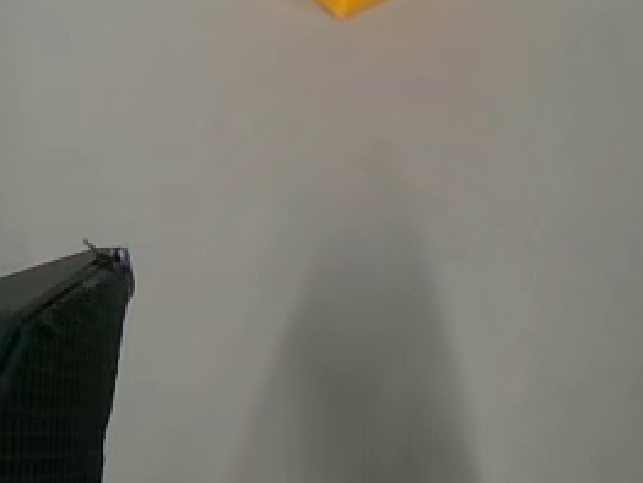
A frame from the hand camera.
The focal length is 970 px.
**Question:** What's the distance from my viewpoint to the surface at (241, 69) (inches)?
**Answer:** 7.4

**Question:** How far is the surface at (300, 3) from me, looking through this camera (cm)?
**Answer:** 20.1

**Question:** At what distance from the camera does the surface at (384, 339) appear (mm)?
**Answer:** 156

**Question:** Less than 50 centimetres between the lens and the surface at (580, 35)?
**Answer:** yes

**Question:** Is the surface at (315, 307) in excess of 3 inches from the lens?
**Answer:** yes

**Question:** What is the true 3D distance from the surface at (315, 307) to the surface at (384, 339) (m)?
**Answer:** 0.012

